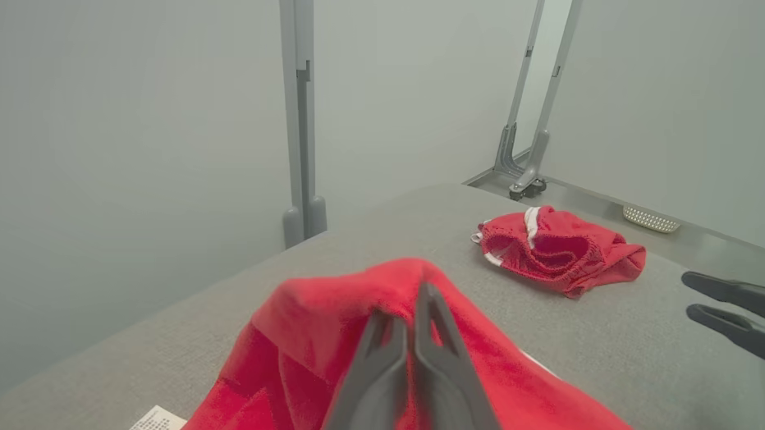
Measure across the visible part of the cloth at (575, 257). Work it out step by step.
True size ≈ 17.8 cm
Edge pixels: (489, 221), (629, 280)
Size in pixels = √((629 - 489)² + (280 - 221)²) = 152 px
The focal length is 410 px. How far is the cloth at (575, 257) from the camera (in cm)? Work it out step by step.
Depth = focal length · true size / size in pixels = 410 · 17.8 / 152 = 48.0 cm
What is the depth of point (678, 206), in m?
1.357
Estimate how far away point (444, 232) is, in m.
0.514
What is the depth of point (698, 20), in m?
1.128
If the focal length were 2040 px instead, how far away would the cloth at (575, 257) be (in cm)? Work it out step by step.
Depth = focal length · true size / size in pixels = 2040 · 17.8 / 152 = 238.9 cm
